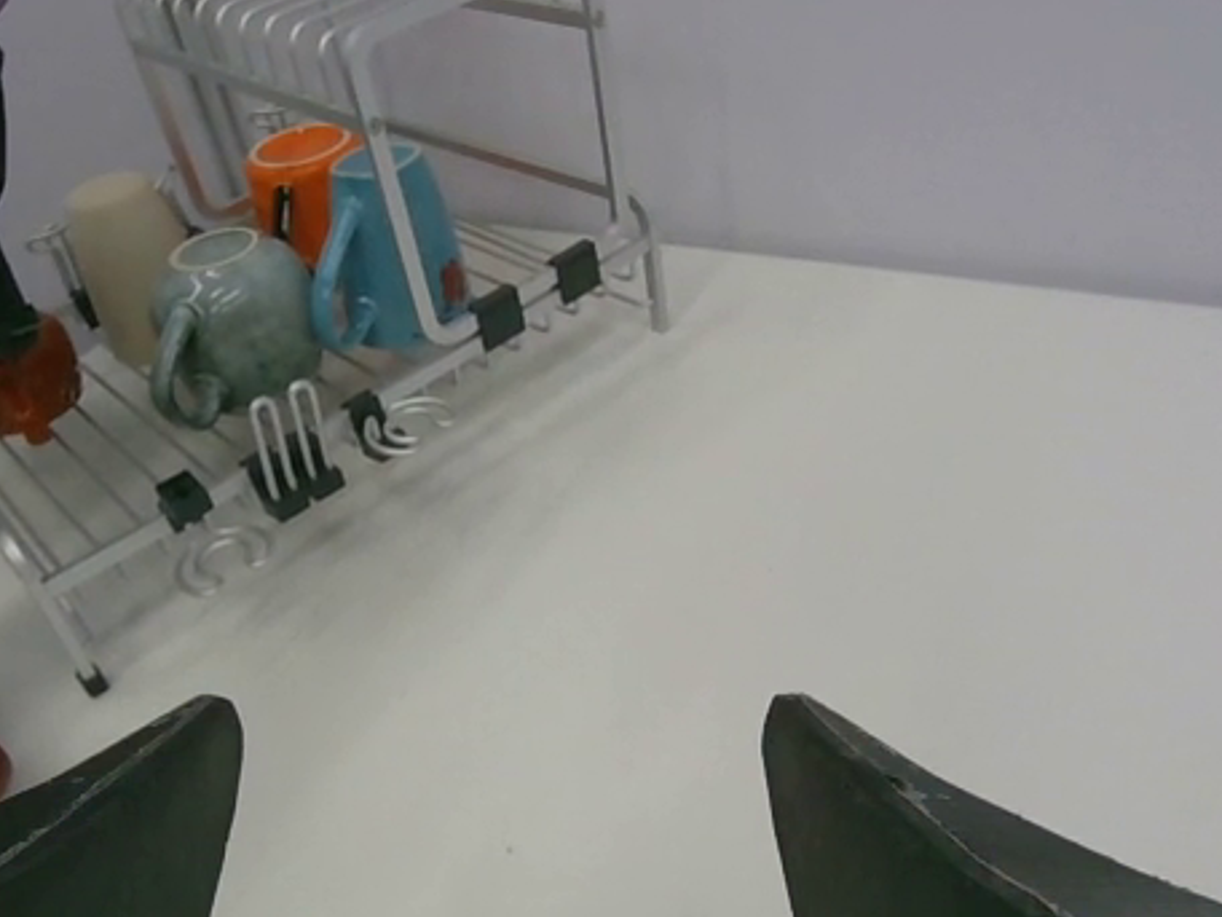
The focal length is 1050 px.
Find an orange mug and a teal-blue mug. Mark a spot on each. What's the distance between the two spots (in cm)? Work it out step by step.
Orange mug: at (22, 395), depth ~ 62.2 cm
Teal-blue mug: at (231, 309), depth ~ 57.1 cm
Difference across the image ~ 14.4 cm
Depth difference = 62.2 - 57.1 = 5.1 cm
Distance = sqrt(difference across the image**2 + depth difference**2) = sqrt(14.4**2 + 5.1**2) = 15.3 cm
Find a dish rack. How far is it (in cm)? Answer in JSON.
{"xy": [253, 25], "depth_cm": 55.4}
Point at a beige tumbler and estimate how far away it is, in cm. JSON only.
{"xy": [124, 226], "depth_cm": 63.2}
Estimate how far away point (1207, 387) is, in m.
0.559
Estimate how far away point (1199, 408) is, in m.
0.547
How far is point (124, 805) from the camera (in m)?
0.106
